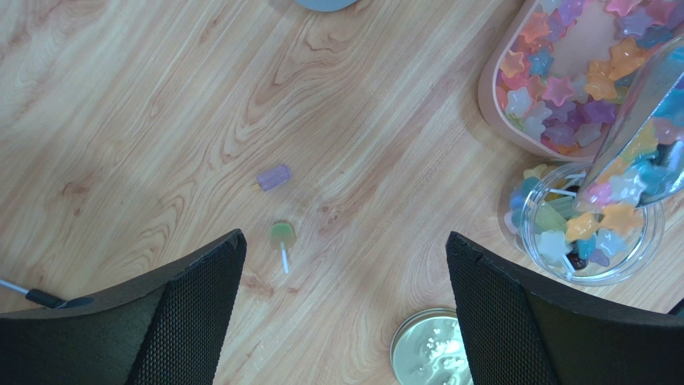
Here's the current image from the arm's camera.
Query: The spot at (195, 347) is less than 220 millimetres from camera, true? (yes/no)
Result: yes
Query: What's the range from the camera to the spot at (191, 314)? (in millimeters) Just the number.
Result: 99
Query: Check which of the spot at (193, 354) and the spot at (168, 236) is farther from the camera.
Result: spot at (168, 236)
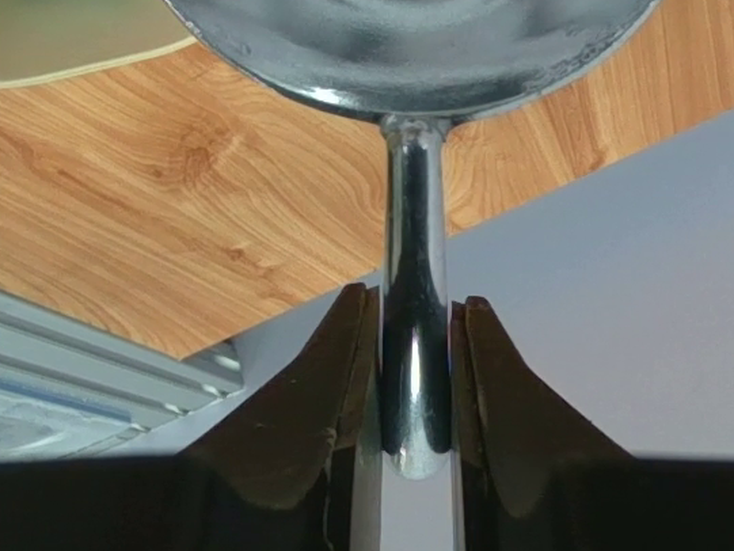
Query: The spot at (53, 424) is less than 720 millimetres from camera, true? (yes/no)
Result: yes
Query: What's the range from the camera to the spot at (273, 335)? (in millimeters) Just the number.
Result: 566
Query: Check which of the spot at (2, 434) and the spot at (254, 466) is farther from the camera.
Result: spot at (2, 434)
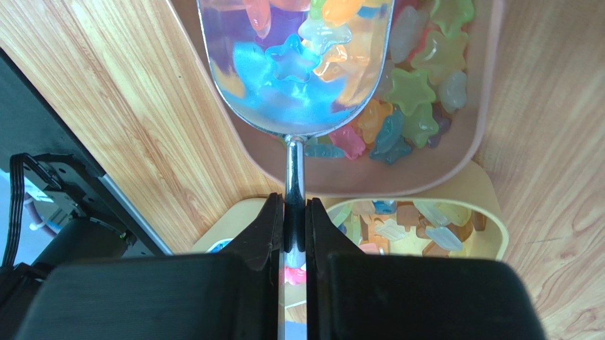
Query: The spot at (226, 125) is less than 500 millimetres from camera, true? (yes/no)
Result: yes
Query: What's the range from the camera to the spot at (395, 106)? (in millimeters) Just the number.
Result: 141
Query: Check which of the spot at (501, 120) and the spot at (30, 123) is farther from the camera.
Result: spot at (30, 123)
